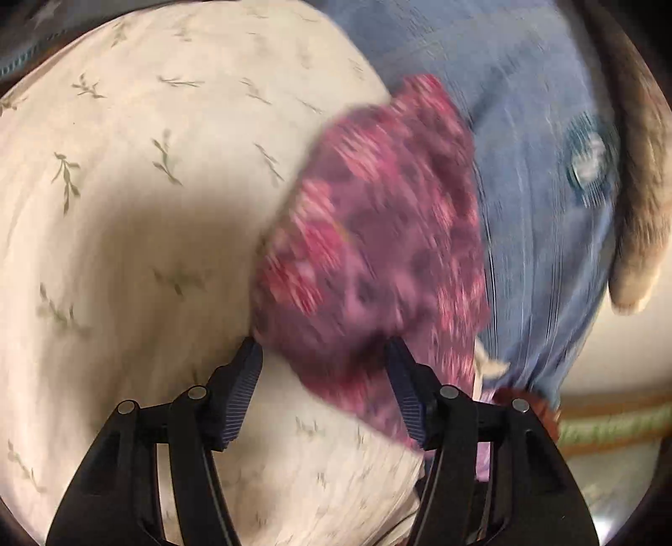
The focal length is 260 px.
Q: Along the viewing direction, how far away is the point at (249, 371)?
A: 0.093 m
B: 0.044 m
C: 0.064 m
A: A: 0.093 m
Q: Depth of the point at (177, 132) from the viewer?
A: 0.050 m
B: 0.082 m
A: B: 0.082 m
Q: How much larger is the depth of the point at (489, 354) than that of the point at (219, 117)?
A: 0.443 m
B: 0.713 m
C: 0.275 m
A: A: 0.443 m
Q: Measure the point at (343, 69) to the point at (219, 117), straight line.
A: 0.202 m
B: 0.143 m
C: 0.101 m
D: 0.071 m
A: B: 0.143 m
Q: In this picture, how far from the camera is the point at (216, 129)?
A: 0.096 m
B: 0.206 m
A: A: 0.096 m
Q: the depth at the point at (253, 305)?
A: 0.041 m
B: 0.024 m
C: 0.112 m
D: 0.067 m
A: C: 0.112 m
Q: What's the camera's distance to the point at (343, 69)?
A: 0.169 m
B: 0.093 m
C: 0.028 m
D: 0.051 m
A: A: 0.169 m
